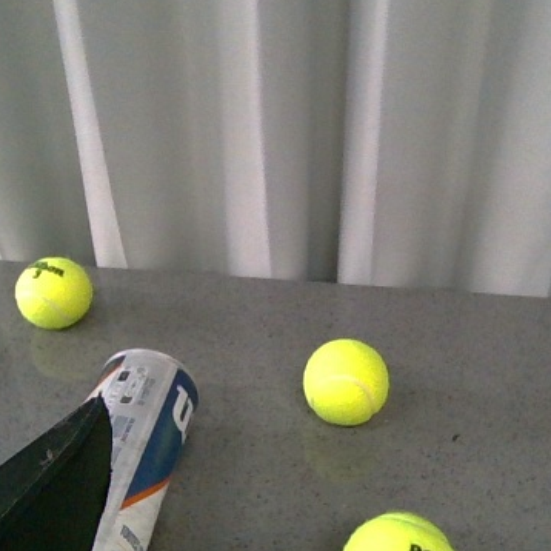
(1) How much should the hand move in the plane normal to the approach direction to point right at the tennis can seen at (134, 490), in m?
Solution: left 0.111, down 0.220
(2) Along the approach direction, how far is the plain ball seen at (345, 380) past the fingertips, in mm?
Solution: 281
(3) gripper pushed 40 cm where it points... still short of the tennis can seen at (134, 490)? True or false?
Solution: false
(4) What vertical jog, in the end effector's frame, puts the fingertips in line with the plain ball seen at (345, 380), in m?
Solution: down 0.222
